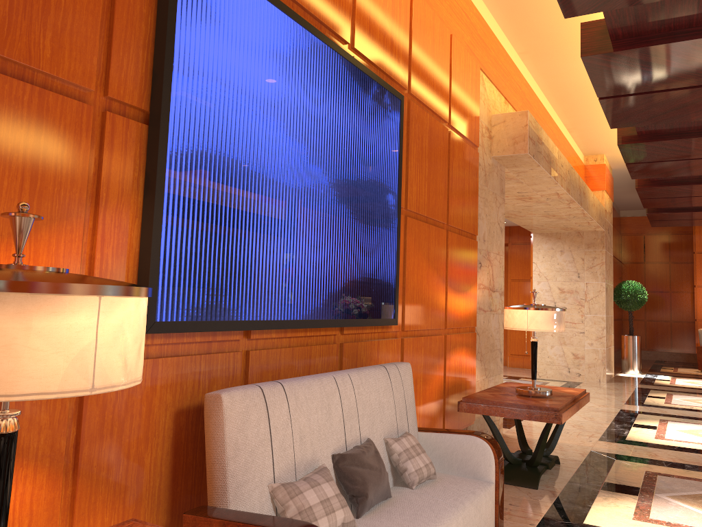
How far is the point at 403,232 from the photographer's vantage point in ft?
13.0

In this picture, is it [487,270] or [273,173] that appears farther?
[487,270]

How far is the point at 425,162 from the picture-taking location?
4.33 metres

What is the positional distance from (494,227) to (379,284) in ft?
9.25

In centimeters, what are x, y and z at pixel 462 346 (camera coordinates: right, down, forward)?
(91, 87, 496)

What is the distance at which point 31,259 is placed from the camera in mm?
1715

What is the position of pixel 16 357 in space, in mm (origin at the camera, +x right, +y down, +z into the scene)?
(-480, 170, 872)

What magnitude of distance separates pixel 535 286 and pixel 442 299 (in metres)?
7.62

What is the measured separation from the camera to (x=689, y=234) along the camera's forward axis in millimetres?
16572

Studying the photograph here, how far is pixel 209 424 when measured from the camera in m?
2.07

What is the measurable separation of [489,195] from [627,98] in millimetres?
1584

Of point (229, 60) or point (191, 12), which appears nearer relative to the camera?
point (191, 12)

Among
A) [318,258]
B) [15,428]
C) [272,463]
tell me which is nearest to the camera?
[15,428]

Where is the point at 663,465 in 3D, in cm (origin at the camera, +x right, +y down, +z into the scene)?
(261, 189, 508)

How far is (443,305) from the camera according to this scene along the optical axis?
4.59 meters

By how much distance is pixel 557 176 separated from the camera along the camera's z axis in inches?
279

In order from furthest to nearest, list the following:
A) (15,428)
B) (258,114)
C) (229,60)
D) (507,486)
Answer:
(507,486) > (258,114) > (229,60) > (15,428)

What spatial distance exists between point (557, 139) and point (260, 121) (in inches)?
288

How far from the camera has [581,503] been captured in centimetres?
400

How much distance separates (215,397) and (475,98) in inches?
161

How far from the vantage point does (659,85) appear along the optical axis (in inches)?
213

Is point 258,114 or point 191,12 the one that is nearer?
point 191,12

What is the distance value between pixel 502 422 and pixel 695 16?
398cm
